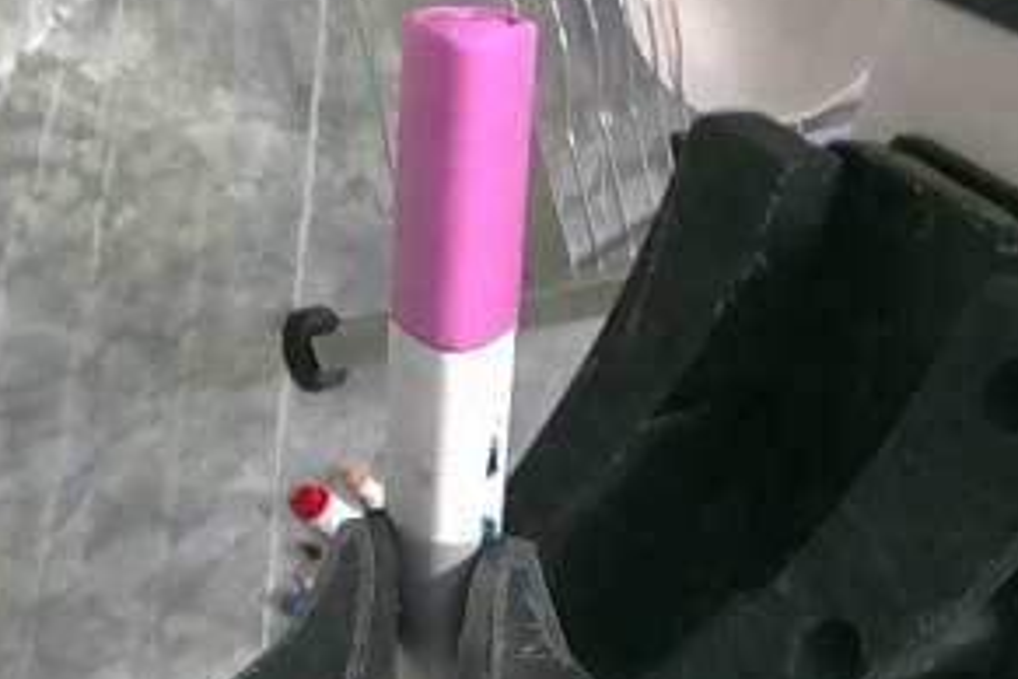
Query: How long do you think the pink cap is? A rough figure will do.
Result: Around 33 mm
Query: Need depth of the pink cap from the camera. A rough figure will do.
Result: Around 124 mm
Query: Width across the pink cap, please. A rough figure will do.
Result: Around 13 mm
